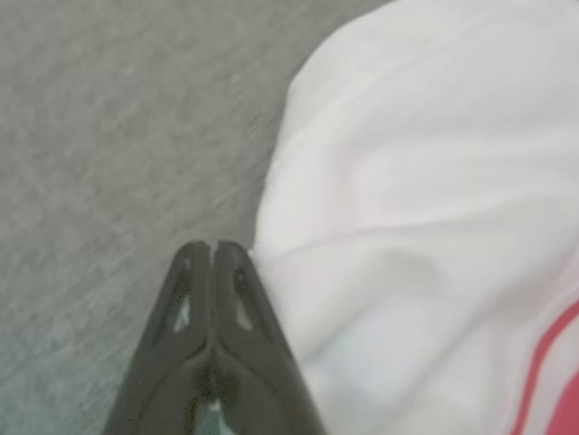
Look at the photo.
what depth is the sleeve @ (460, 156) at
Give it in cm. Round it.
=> 12 centimetres
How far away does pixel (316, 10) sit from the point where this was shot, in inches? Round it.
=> 5 inches
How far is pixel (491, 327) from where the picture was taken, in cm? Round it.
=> 12 centimetres
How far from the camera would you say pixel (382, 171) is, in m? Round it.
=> 0.12 metres
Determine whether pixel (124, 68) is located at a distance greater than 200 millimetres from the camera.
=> no
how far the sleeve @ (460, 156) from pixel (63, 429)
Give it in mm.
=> 94 millimetres
